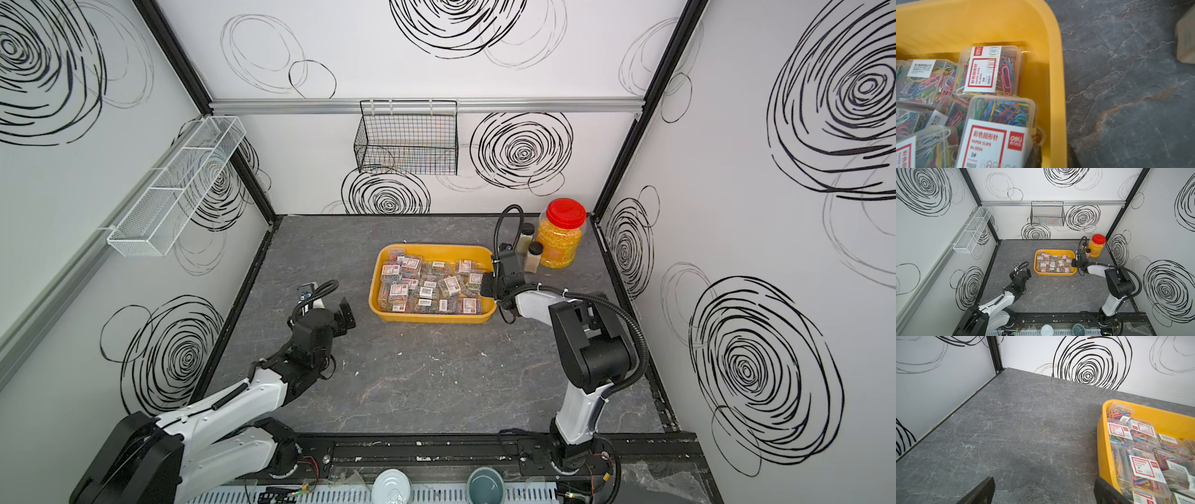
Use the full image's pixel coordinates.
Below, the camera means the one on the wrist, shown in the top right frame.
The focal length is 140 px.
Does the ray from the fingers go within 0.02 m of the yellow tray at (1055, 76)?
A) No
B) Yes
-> A
